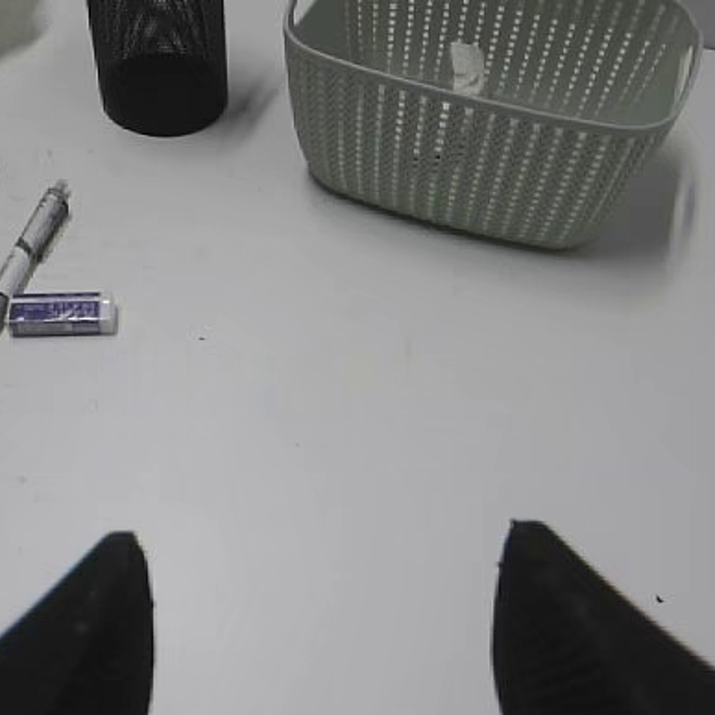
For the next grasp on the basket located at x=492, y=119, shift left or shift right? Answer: Right
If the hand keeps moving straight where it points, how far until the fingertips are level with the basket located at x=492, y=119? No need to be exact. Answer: ~34 cm
